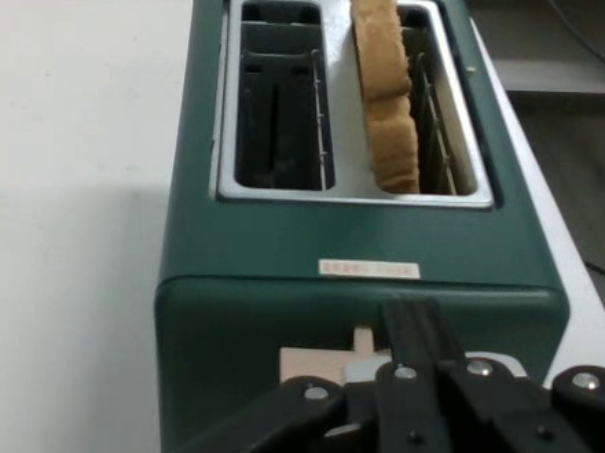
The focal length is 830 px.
Find the distance between the surface at [190, 374] and the camera. Use m.
0.262m.
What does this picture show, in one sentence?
A green toaster with bread in its right slot sits on a white surface, with a black gripper in front of it.
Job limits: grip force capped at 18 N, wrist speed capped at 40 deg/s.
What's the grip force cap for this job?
The grip force cap is 18 N.
What depth would a depth sensor at the camera report for the toaster @ [351, 239] (m)?
0.267m.
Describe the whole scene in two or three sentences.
A dark green two-slot toaster with a silver top frame stands on a white surface. The left slot is empty and the right one has bread in it. Black gripper parts with screws reach in at the bottom, near a pale lever on the toaster's front.
In three-dimensional space, how far apart are the surface at [274, 63] and the toaster @ [351, 239] (m)?
0.142m.
When you look at this picture and think about how far things are from the camera, which would you say is nearer, the surface at [589, 26] or the surface at [191, 393]?
The surface at [191, 393].
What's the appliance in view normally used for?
Toasting bread.
